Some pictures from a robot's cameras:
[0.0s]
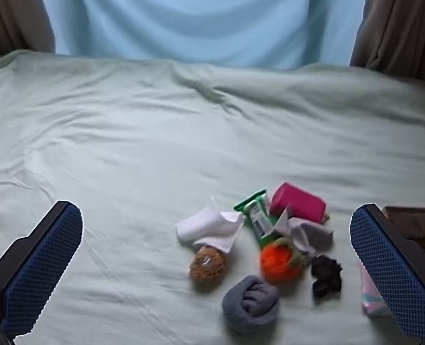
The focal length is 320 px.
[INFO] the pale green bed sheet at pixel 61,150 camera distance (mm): 717
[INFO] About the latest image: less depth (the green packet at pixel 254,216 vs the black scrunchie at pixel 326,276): black scrunchie
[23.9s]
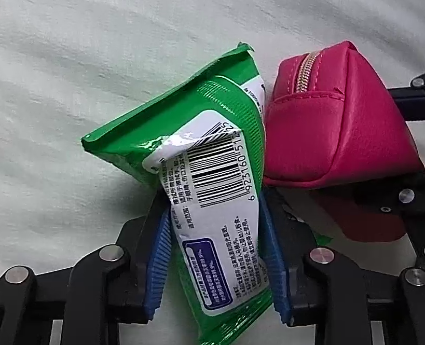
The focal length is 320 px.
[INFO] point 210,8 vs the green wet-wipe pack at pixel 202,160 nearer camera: green wet-wipe pack at pixel 202,160
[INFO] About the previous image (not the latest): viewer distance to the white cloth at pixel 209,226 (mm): 568
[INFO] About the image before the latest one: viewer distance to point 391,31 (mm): 750
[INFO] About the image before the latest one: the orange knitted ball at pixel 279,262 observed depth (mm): 507
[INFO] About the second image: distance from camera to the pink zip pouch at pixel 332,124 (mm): 94
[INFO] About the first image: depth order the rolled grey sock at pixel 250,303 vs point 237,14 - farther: point 237,14
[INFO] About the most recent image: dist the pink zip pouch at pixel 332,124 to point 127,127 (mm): 62
